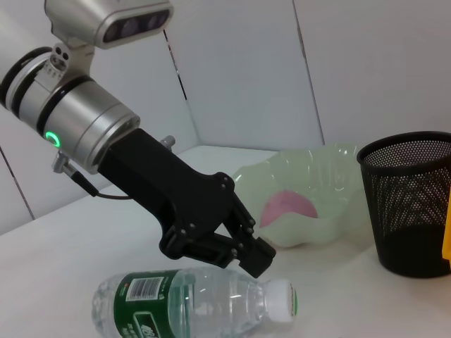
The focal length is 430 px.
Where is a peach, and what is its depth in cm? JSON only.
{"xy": [287, 206], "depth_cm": 46.6}
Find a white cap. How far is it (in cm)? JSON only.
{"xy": [284, 300], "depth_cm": 32.2}
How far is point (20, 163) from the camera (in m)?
0.854
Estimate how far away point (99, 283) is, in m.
0.522
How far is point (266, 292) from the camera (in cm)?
32.7
